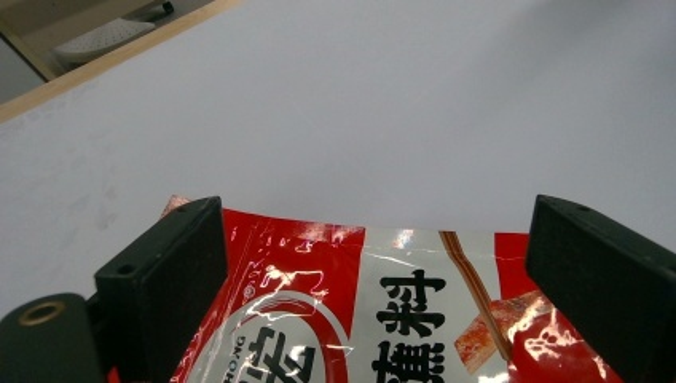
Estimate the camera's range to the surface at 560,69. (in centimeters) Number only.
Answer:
22.4
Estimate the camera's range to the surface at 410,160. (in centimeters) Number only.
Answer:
19.8
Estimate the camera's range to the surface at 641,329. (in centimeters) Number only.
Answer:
6.3
